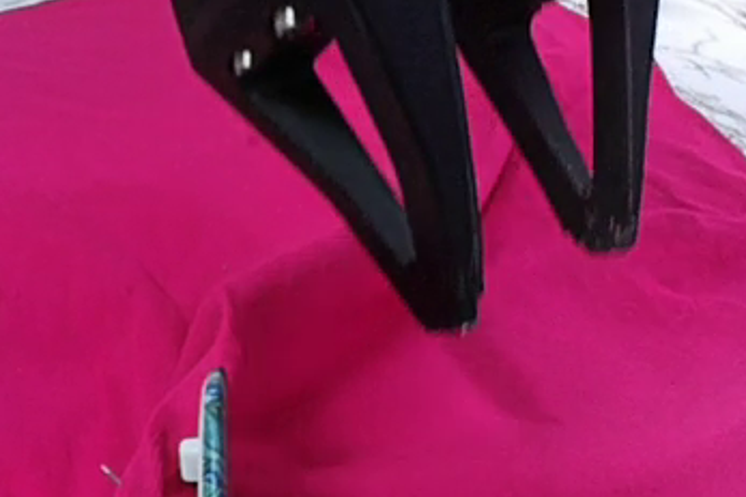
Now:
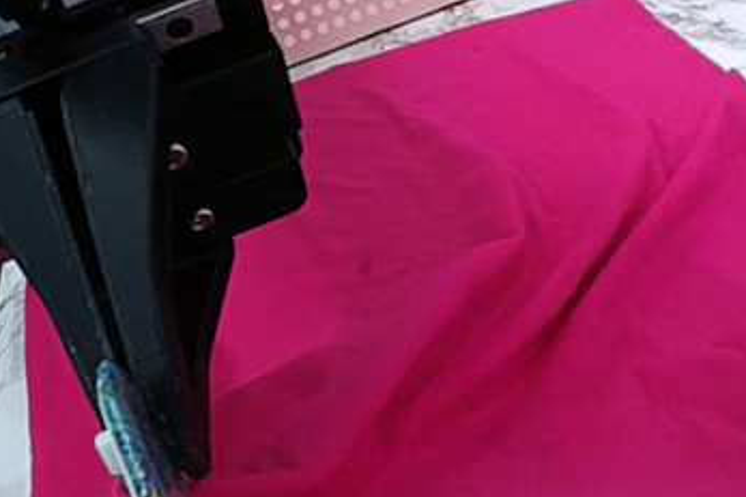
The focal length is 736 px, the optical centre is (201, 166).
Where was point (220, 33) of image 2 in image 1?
moved
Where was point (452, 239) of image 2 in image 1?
hidden
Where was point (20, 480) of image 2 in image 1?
out of view
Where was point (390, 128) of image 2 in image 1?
hidden
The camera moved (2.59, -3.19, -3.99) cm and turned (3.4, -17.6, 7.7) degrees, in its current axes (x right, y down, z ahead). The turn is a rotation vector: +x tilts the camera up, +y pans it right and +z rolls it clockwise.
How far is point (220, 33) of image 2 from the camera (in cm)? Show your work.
Match in image 1: it moved, so can't triangulate
Depth ≈ 16.6 cm
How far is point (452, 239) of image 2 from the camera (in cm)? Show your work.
Match in image 1: hidden, so can't triangulate
Depth ≈ 32.4 cm
